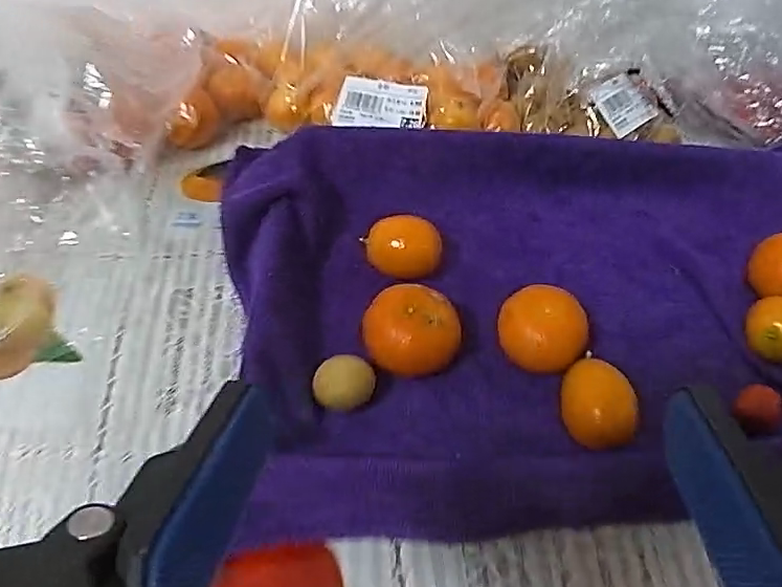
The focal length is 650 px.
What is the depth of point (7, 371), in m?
0.248
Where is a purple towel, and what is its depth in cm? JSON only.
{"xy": [649, 230], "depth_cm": 36.4}
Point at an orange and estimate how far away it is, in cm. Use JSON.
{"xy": [539, 325], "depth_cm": 27.5}
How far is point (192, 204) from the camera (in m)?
0.351
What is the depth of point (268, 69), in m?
0.414
